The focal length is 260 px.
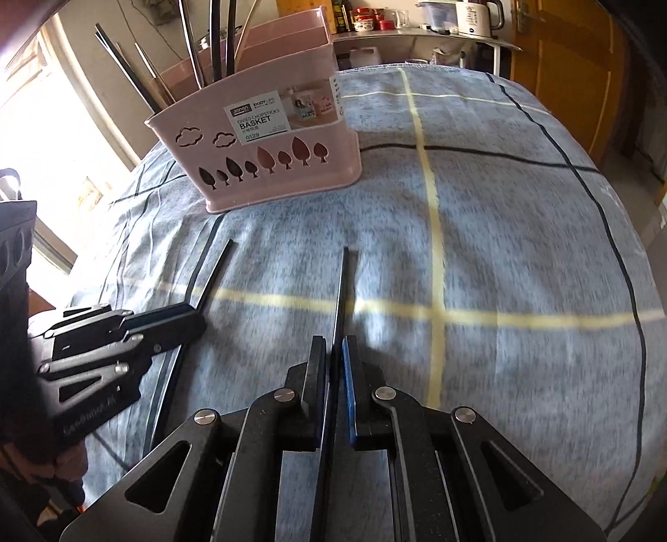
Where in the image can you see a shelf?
[417, 33]

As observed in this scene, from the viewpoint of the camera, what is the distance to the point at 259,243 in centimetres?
17.6

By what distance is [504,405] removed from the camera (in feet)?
0.301

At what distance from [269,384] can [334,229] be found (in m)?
0.103

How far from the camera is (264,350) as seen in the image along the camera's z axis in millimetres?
136

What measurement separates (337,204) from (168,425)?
0.194m

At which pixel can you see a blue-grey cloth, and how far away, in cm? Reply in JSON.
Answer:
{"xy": [500, 249], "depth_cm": 12.9}

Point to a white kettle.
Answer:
(475, 15)

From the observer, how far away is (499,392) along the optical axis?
95mm

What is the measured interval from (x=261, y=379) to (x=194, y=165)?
0.171 m

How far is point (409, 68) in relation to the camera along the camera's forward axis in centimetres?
32.1

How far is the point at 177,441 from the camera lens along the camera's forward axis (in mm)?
52

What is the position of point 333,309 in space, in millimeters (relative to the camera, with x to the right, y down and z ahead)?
(1, 16, 138)

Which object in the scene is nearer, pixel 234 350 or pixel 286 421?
pixel 286 421

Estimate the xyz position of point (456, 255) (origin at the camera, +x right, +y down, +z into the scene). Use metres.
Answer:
(0.071, -0.014, 0.135)

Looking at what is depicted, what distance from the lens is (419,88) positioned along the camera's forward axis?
0.272 meters

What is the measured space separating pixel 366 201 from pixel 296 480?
17.5 cm

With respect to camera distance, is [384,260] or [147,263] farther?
[147,263]

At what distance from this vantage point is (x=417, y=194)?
0.541ft

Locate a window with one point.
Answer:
[54,138]

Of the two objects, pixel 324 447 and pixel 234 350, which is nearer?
pixel 324 447
